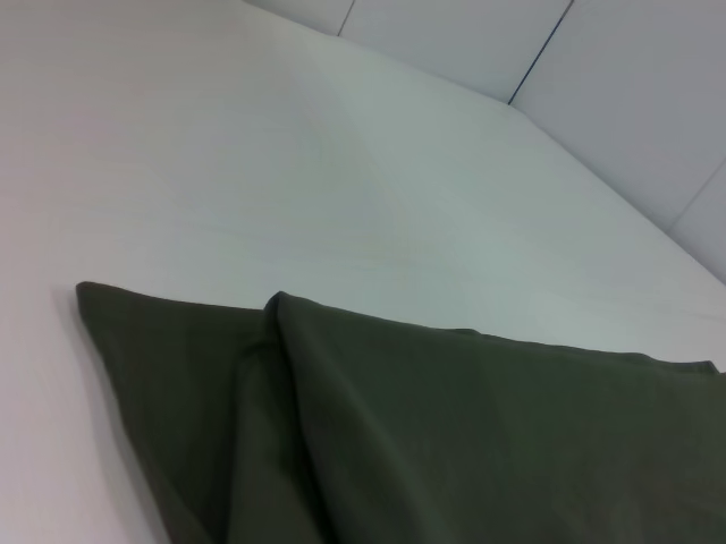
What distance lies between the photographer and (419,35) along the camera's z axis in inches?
42.30

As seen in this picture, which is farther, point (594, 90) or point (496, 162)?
point (594, 90)

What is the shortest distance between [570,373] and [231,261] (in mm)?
243

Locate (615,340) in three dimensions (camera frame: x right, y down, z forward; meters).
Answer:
(0.212, 0.052, 0.570)

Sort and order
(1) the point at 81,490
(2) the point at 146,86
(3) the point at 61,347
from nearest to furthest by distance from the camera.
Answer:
(1) the point at 81,490, (3) the point at 61,347, (2) the point at 146,86

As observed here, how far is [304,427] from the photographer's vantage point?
282 mm

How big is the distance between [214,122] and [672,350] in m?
0.436

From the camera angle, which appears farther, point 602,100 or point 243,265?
point 602,100

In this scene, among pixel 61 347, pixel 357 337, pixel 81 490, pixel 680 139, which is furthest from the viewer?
pixel 680 139

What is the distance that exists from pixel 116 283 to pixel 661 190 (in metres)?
0.904

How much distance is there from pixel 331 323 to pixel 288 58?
0.512 meters

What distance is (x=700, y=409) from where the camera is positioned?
51.1cm

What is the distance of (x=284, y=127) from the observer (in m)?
0.609

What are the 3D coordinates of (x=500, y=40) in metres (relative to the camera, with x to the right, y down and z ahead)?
(0.239, -0.392, 1.150)

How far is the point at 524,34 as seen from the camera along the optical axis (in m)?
1.166

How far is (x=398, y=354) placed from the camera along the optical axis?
39.0 cm

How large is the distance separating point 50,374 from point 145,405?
0.122ft

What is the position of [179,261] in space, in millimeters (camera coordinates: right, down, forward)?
(-93, -8, 367)

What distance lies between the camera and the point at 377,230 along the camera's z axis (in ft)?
1.716

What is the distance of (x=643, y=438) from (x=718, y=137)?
0.675 meters

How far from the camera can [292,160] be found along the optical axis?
557mm

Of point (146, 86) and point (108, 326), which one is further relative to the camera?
point (146, 86)

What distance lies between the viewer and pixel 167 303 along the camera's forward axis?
328 mm
